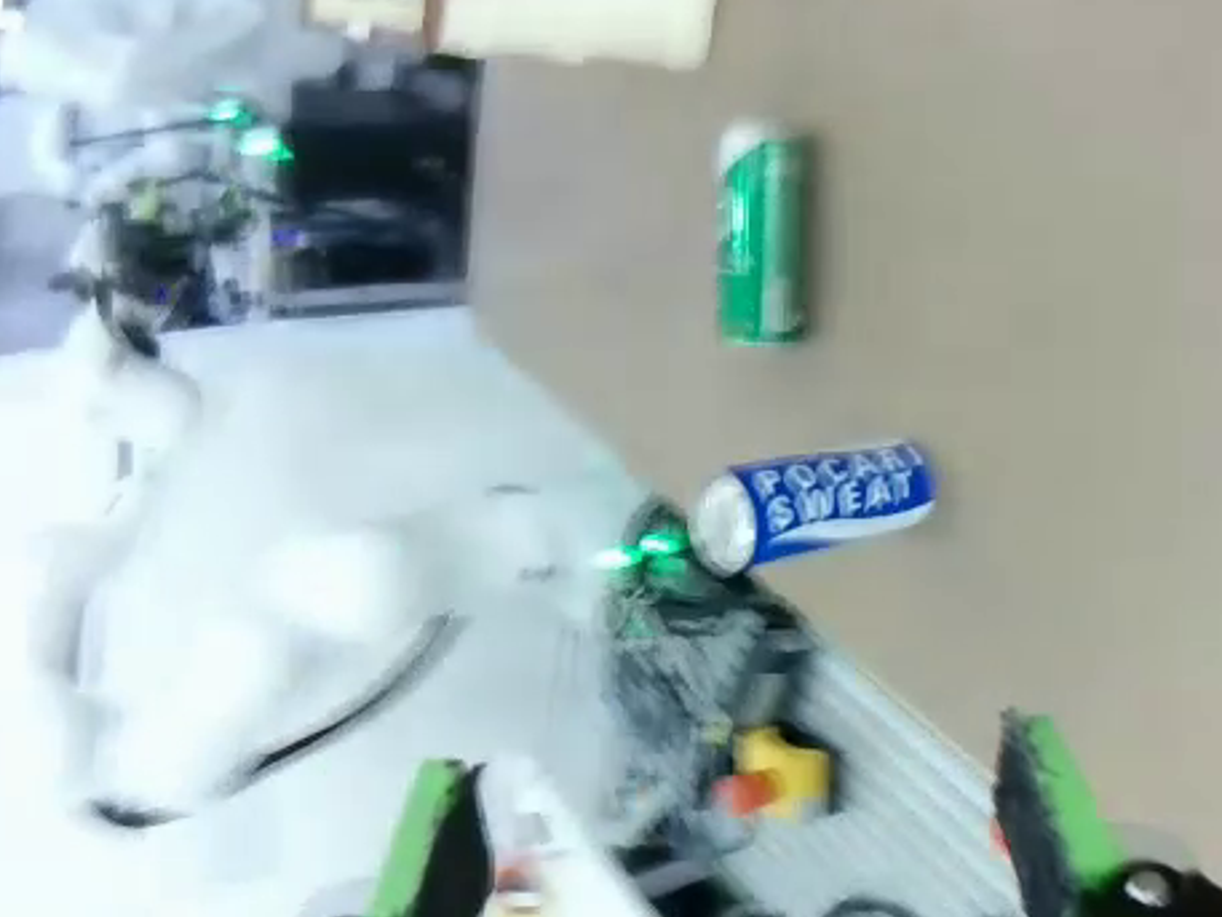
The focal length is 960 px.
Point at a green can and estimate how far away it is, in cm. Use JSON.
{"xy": [763, 156], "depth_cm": 53.7}
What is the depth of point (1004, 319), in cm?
47.9
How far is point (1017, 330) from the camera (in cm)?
47.2
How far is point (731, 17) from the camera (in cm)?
59.8
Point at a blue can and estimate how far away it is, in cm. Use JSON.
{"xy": [774, 509], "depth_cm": 47.3}
